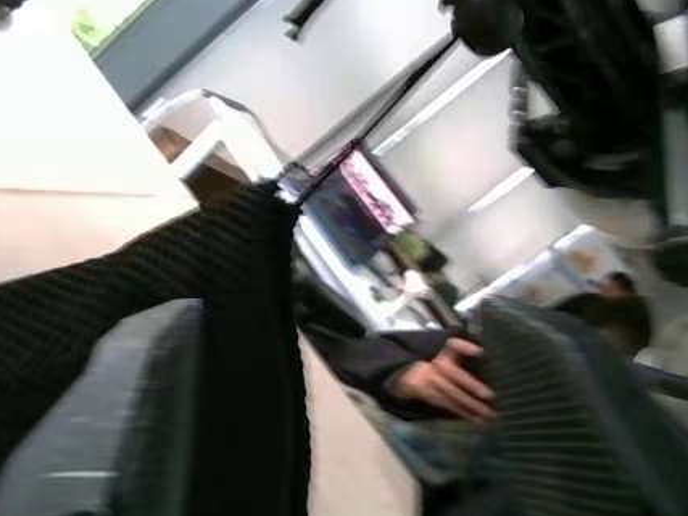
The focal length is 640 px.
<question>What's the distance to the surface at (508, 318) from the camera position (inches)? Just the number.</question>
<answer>3.9</answer>
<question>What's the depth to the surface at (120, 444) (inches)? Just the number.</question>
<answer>2.4</answer>
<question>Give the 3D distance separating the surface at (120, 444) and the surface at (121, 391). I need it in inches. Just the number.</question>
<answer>0.3</answer>
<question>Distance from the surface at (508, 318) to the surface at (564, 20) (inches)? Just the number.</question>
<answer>4.7</answer>
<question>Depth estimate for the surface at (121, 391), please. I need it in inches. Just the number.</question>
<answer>2.7</answer>
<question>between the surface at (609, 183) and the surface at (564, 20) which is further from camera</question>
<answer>surface at (609, 183)</answer>
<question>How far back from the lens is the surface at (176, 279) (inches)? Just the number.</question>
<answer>4.8</answer>
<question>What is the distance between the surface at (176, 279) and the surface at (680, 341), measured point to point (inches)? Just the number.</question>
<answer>10.2</answer>
